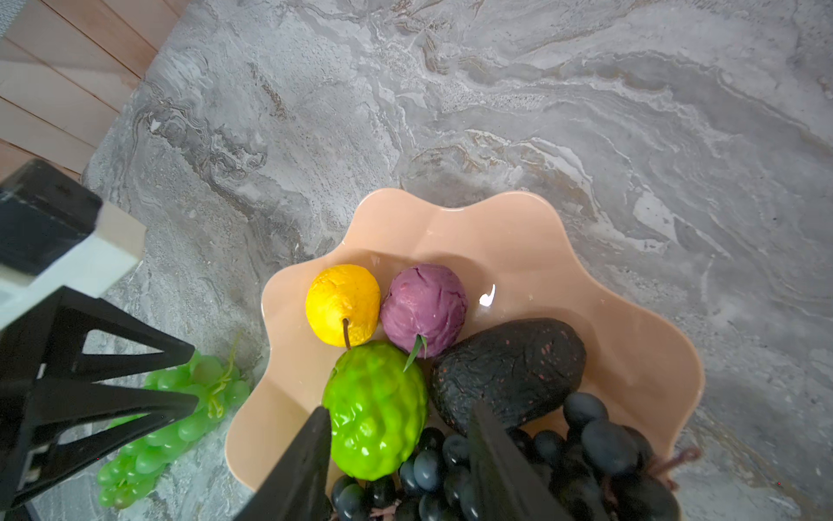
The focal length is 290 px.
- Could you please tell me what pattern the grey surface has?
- It has a swirling, marble-like pattern of veins.
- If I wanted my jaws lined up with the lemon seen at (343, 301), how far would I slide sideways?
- 1.1 inches to the left.
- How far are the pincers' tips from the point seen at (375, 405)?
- 2.6 inches.
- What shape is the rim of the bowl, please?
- Wavy and scalloped
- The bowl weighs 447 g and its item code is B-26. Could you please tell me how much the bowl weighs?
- 447 g
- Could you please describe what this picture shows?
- A peach-coloured bowl holding various fruits, including dark grapes, sits on a grey marbled surface, with green grapes beside it and black gripper fingers in view.
